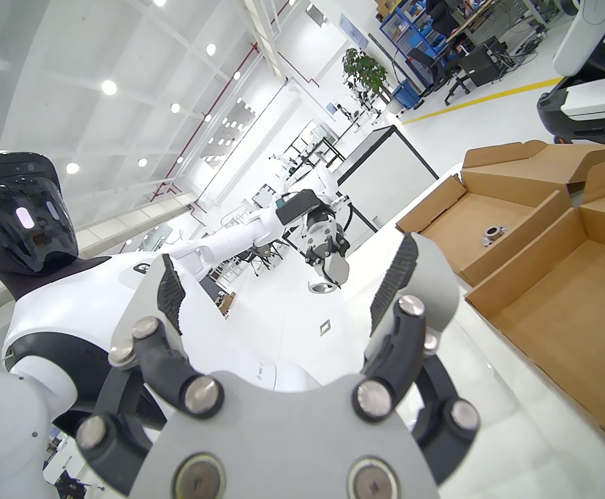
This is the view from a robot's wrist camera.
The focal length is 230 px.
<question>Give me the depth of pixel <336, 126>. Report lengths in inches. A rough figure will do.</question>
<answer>212 inches</answer>
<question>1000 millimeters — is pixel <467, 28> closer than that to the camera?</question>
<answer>no</answer>
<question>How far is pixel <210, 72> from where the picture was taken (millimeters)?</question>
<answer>4349 millimeters</answer>
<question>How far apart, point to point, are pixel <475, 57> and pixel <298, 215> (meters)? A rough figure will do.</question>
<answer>4.00 meters</answer>
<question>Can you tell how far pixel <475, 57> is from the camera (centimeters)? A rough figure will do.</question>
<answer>268 centimeters</answer>
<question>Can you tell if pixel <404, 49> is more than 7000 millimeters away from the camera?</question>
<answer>no</answer>
